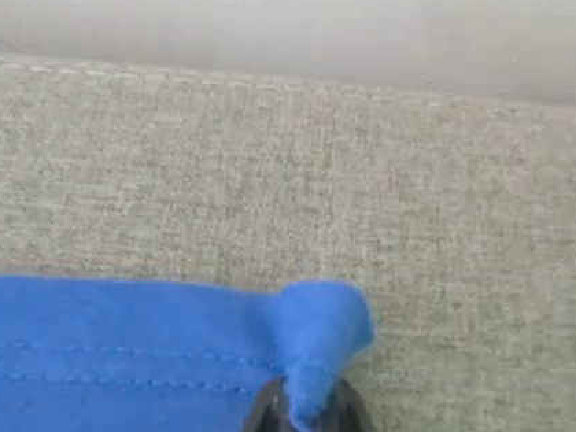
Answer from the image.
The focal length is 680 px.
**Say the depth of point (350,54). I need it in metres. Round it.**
The distance from the camera to point (350,54) is 0.24 metres.

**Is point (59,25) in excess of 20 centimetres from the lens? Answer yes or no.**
yes

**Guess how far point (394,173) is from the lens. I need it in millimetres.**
The range from the camera to point (394,173) is 139 millimetres.

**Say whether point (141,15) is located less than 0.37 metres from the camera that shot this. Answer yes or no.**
yes

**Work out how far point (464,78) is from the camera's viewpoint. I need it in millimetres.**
Measured from the camera, point (464,78) is 241 millimetres away.

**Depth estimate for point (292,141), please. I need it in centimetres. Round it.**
The estimated depth of point (292,141) from the camera is 14 centimetres.

